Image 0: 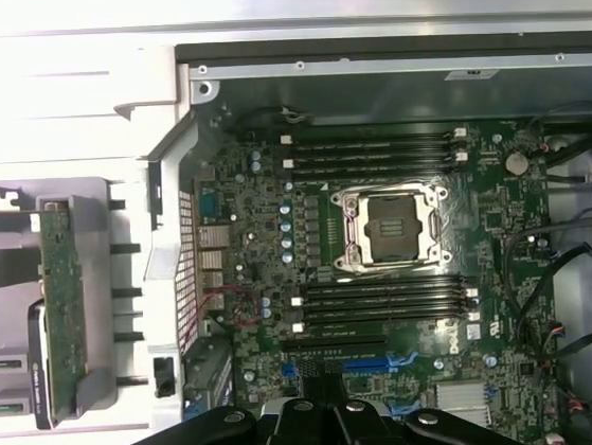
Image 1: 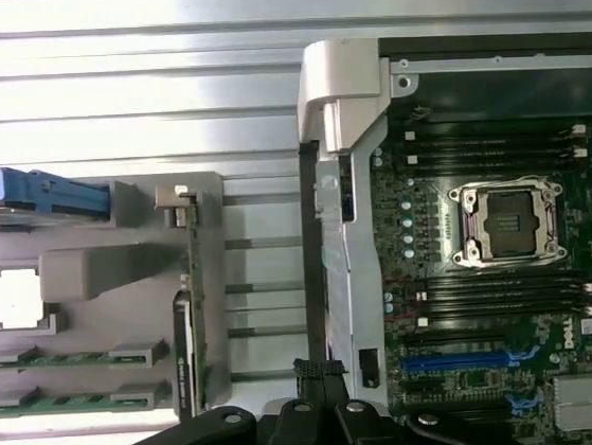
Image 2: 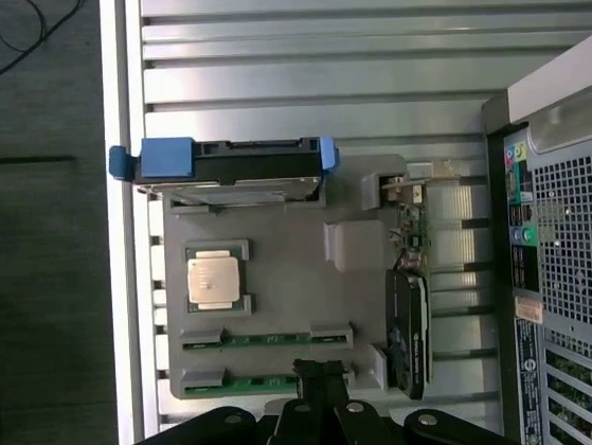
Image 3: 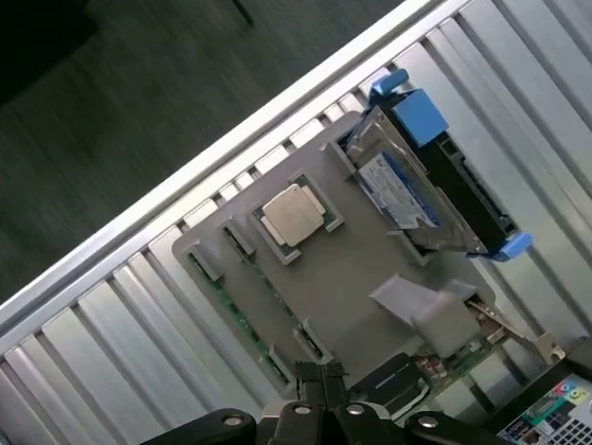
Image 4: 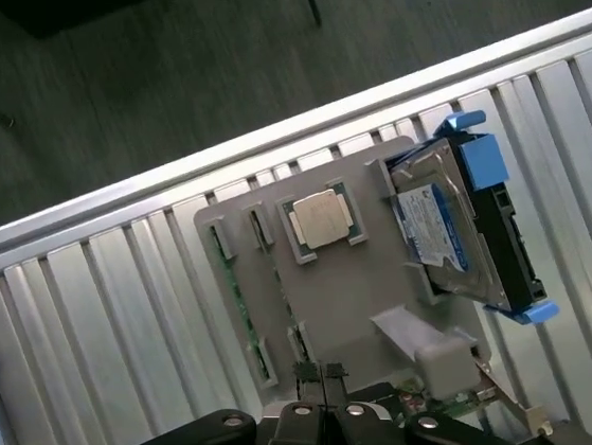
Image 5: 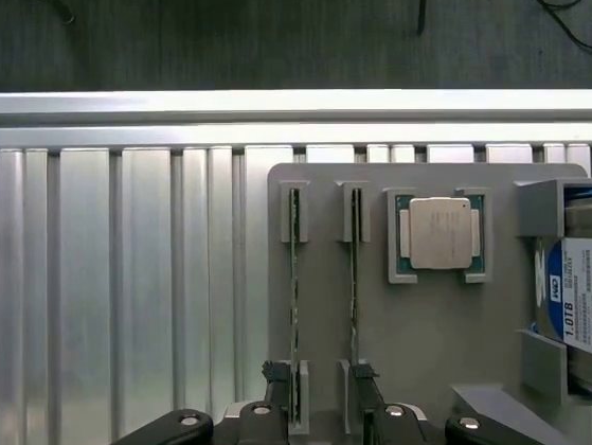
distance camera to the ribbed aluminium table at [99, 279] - 26.6 cm
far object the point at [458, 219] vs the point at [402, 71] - the point at [402, 71]
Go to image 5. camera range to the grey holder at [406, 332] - 26.2 cm
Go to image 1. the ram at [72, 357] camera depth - 35.6 cm
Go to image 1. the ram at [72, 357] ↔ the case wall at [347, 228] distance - 27.9 cm
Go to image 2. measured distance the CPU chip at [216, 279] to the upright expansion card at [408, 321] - 15.9 cm
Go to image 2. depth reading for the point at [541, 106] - 28.7 cm
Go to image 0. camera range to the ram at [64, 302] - 31.8 cm
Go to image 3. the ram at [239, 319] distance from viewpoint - 35.0 cm
